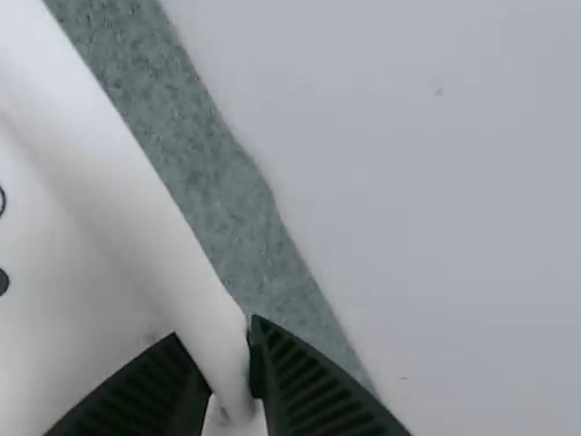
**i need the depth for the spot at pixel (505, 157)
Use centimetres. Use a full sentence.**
From where the picture was taken, the spot at pixel (505, 157) is about 27.2 cm away.

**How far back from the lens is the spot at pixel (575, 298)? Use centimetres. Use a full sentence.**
The camera sees the spot at pixel (575, 298) at a depth of 29.9 cm.

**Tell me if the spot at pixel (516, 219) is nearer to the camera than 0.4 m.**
Yes

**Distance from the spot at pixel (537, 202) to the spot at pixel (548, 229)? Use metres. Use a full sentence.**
The spot at pixel (548, 229) and the spot at pixel (537, 202) are 0.017 m apart.

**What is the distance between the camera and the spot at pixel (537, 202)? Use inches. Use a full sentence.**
Measured from the camera, the spot at pixel (537, 202) is 10.9 in away.

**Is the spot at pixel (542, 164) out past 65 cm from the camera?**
No

